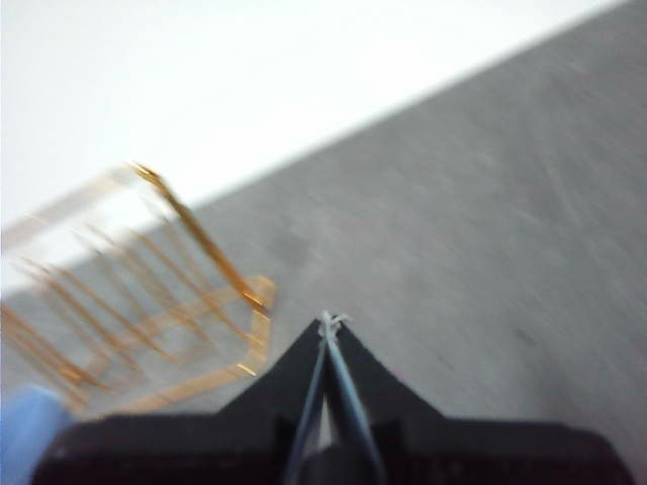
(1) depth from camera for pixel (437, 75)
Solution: 71.3 cm
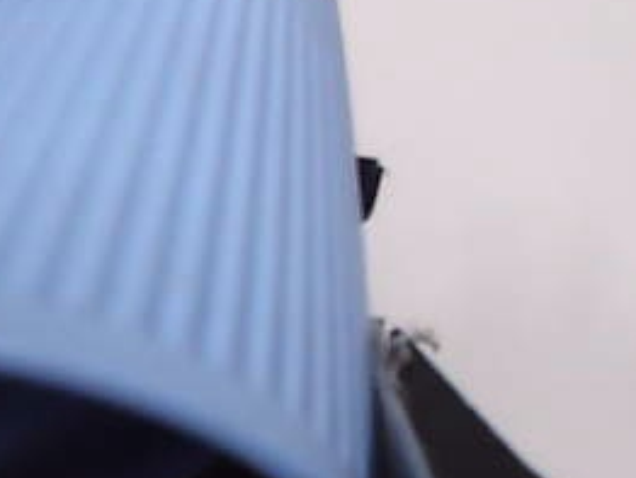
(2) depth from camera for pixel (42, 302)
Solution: 8.7 cm
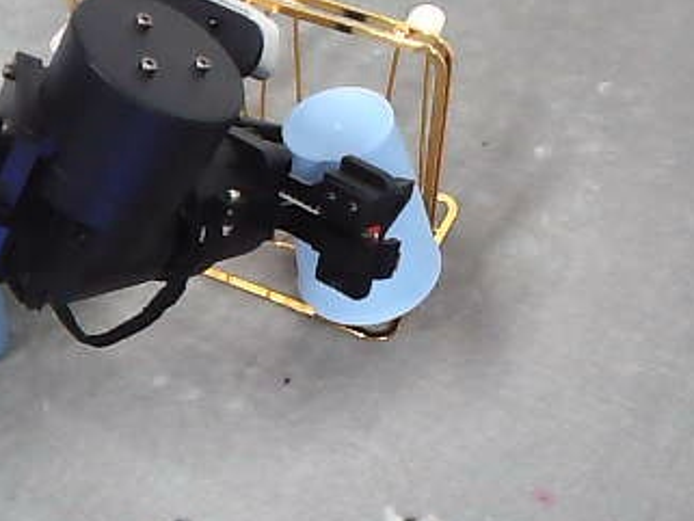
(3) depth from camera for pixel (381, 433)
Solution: 53.6 cm
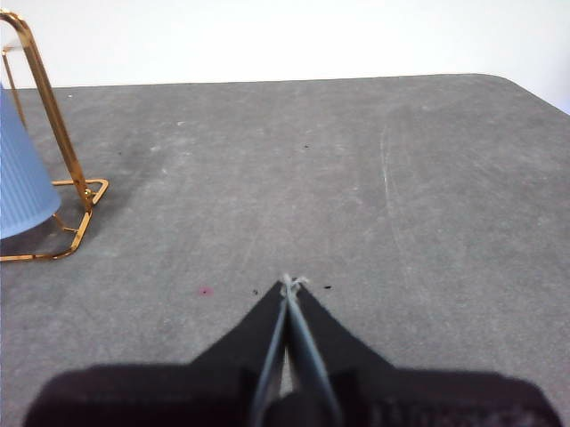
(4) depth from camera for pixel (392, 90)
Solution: 66.8 cm
